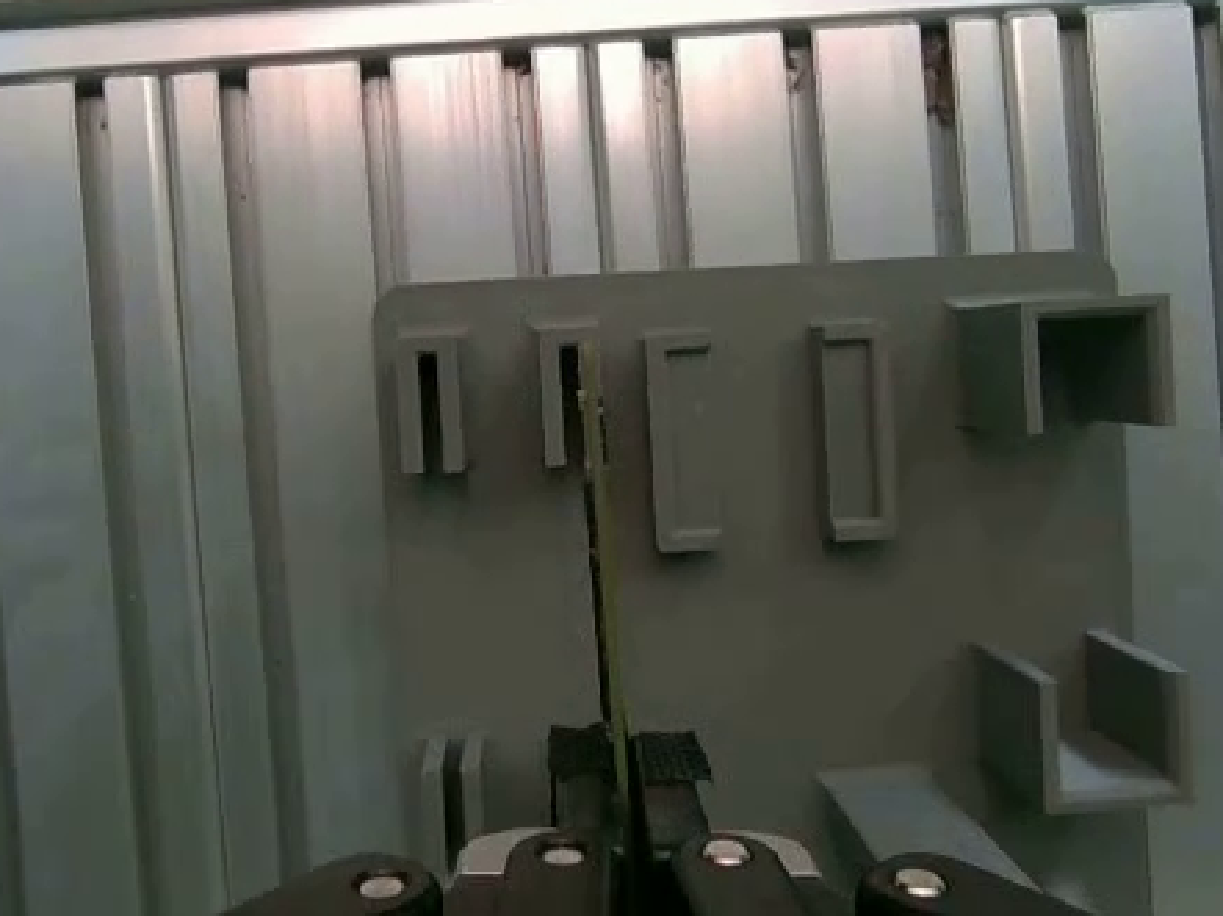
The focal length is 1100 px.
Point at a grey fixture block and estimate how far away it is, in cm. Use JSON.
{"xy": [1119, 762], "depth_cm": 28.0}
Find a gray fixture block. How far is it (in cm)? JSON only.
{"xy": [861, 458], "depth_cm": 29.3}
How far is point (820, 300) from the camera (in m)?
0.301
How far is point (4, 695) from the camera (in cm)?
30.5
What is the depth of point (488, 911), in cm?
10.5
